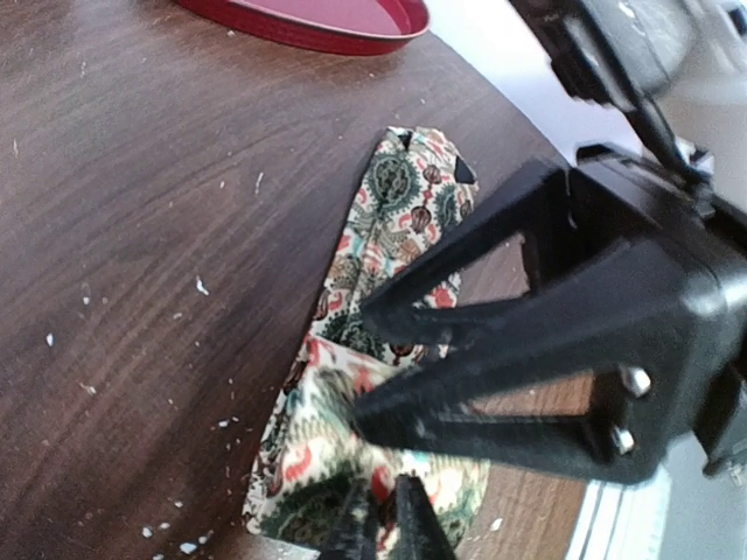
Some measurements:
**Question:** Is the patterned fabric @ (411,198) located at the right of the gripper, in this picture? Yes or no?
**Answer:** Yes

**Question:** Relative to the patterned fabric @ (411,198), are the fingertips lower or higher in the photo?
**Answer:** Lower

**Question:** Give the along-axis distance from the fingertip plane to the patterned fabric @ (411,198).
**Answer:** About 16 cm

